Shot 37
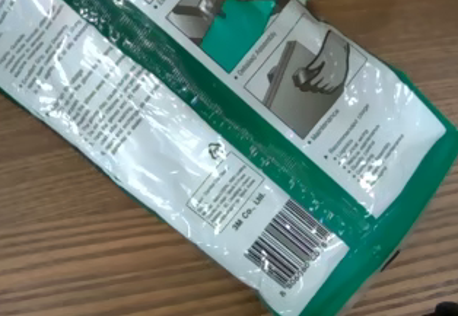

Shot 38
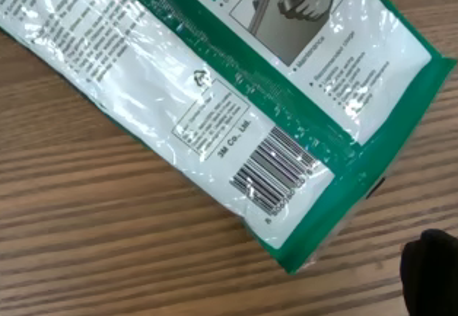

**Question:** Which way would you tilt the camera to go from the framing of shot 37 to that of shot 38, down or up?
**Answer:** Down.

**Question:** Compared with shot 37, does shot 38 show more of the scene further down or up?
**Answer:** Down.

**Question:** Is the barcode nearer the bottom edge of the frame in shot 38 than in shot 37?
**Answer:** No.

